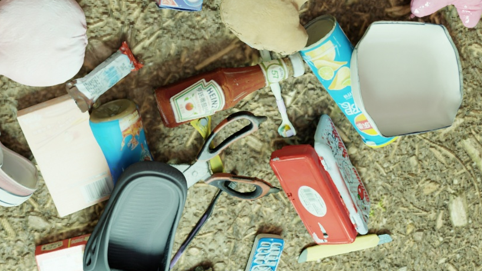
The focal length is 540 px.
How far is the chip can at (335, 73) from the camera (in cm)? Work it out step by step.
Edges: (307, 23), (387, 145)
Actual size parallel to the image plane ≈ 21.3 cm
Size in pixels = √((387 − 307)² + (145 − 23)²) = 146 px
Depth = focal length × actual size ÷ size in pixels = 540 × 21.3 ÷ 146 = 78.8 cm
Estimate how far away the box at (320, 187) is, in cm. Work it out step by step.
Edges: (299, 145), (351, 242)
Actual size parallel to the image plane ≈ 17.4 cm
Size in pixels = √((351 − 299)² + (242 − 145)²) = 110 px
Depth = focal length × actual size ÷ size in pixels = 540 × 17.4 ÷ 110 = 85.4 cm
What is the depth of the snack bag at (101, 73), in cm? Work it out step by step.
Edges: (73, 99), (133, 54)
Actual size parallel to the image plane ≈ 9.6 cm
Size in pixels = √((133 − 73)² + (99 − 54)²) = 75 px
Depth = focal length × actual size ÷ size in pixels = 540 × 9.6 ÷ 75 = 69.1 cm
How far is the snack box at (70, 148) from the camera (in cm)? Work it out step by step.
Edges: (45, 101), (88, 207)
Actual size parallel to the image plane ≈ 15.1 cm
Size in pixels = √((88 − 45)² + (207 − 101)²) = 114 px
Depth = focal length × actual size ÷ size in pixels = 540 × 15.1 ÷ 114 = 71.5 cm
